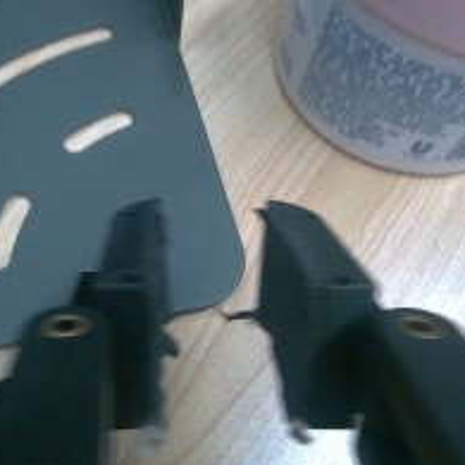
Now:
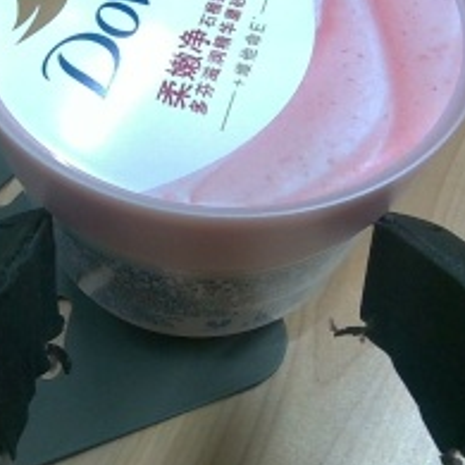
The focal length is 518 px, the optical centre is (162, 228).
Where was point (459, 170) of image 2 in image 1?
hidden
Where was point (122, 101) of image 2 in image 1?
out of view
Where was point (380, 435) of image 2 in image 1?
hidden
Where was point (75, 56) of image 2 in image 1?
out of view
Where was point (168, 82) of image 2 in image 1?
out of view
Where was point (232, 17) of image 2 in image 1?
out of view
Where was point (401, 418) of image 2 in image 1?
hidden
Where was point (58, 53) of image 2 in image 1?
out of view
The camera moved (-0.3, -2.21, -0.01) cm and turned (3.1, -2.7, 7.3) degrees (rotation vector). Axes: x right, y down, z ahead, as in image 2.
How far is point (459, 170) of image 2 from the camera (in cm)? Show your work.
Match in image 1: hidden, so can't triangulate
Estimated depth ≈ 18.1 cm
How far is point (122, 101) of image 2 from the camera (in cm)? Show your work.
Match in image 1: out of view, so can't triangulate
Estimated depth ≈ 7.6 cm
